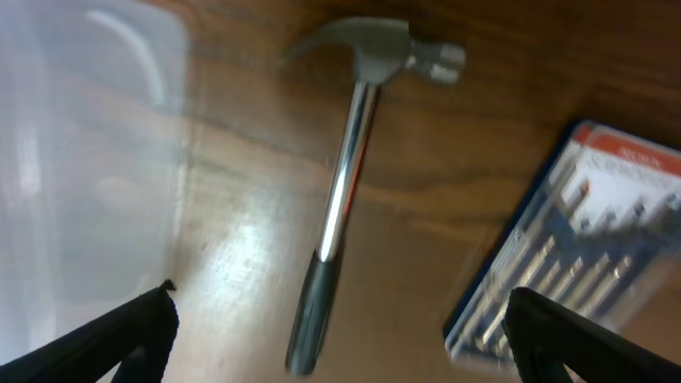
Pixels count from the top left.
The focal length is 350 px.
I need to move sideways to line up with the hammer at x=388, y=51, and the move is 0.02 metres to the right.
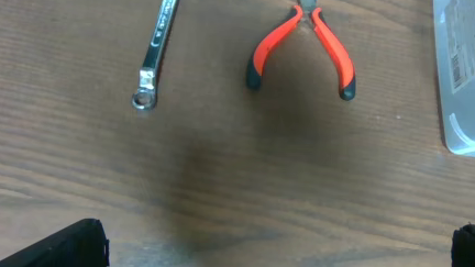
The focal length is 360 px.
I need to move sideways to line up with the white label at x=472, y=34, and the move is 0.13 metres to the right.
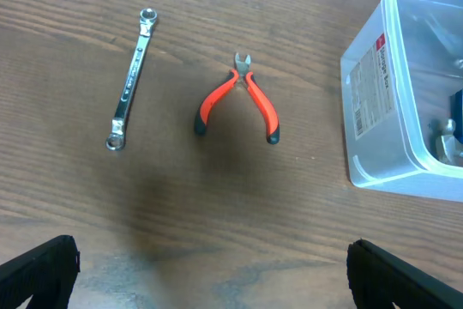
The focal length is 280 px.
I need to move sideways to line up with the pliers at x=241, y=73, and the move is 0.03 metres to the right.
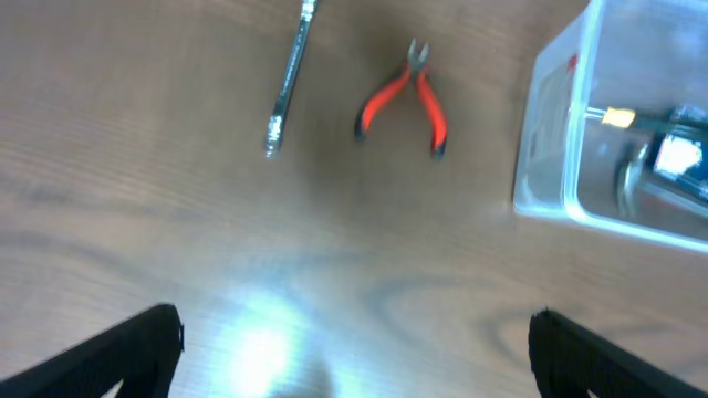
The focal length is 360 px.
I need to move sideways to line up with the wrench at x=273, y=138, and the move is 0.07 metres to the left.
